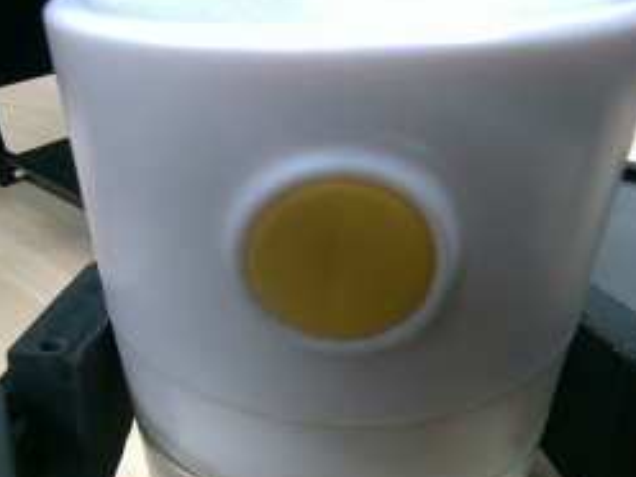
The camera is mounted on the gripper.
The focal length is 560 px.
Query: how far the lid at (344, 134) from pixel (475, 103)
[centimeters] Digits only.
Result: 1.0
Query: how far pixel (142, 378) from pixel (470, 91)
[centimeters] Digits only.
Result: 4.9
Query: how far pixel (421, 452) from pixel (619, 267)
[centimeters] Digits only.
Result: 24.4
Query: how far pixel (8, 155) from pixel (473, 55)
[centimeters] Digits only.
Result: 39.2
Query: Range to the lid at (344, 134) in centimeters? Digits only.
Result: 4.4
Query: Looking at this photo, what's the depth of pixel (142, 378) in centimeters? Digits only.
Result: 6.6
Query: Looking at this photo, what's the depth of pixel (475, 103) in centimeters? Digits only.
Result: 4.4
